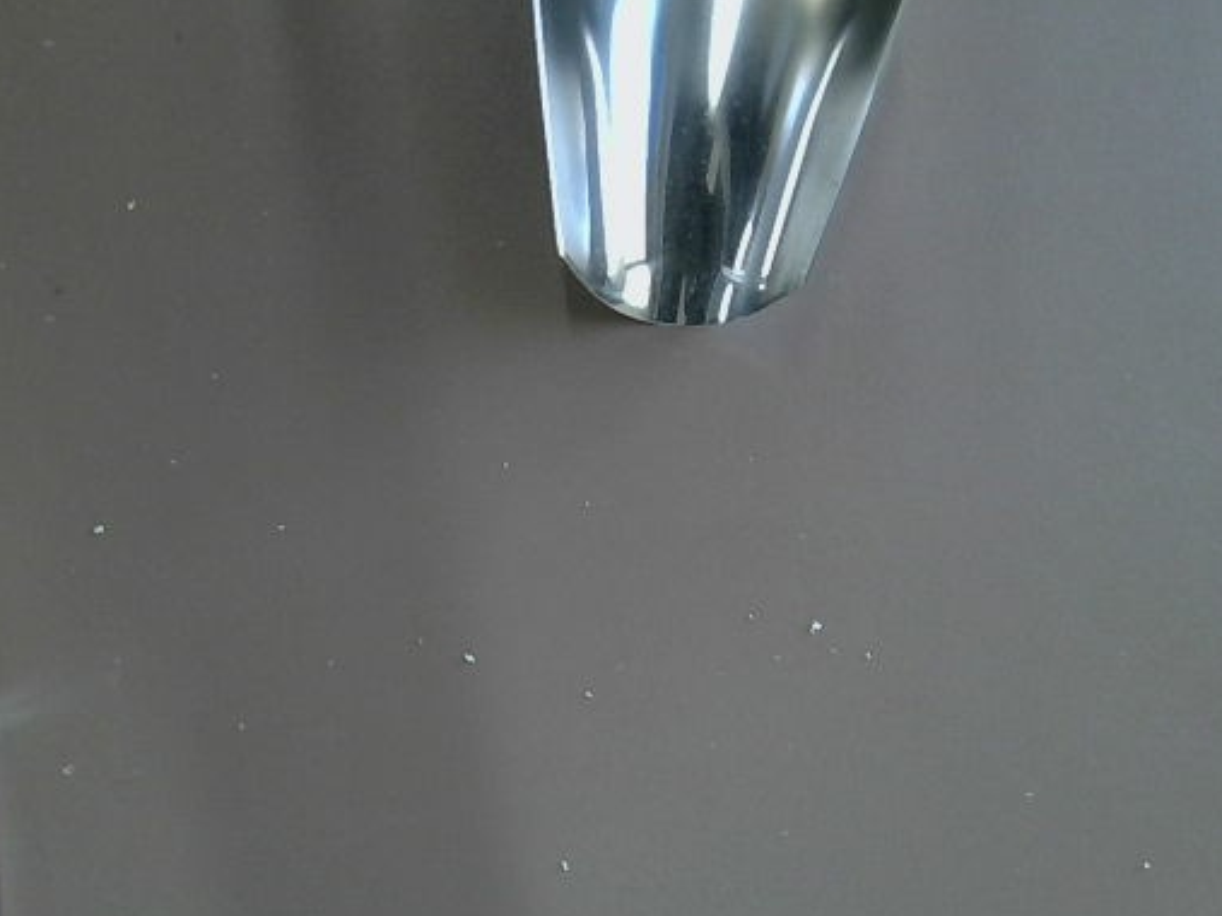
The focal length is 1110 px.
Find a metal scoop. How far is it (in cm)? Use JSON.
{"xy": [705, 102], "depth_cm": 29.3}
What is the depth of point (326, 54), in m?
0.321
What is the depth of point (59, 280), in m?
0.330
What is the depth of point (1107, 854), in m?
0.330
